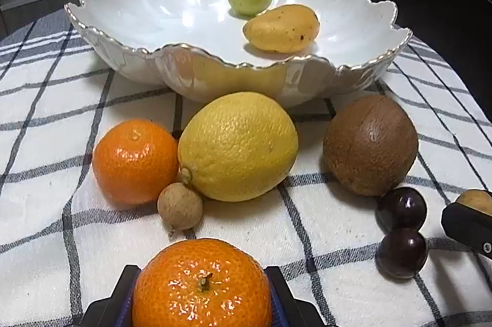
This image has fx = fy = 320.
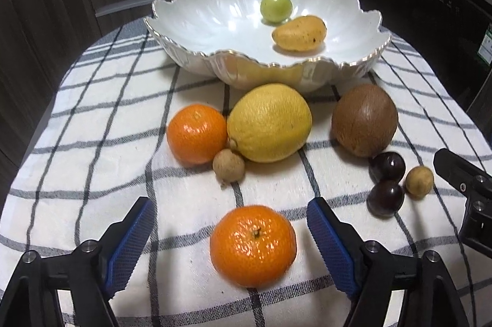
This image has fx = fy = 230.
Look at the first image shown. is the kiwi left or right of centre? right
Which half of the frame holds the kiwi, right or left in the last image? right
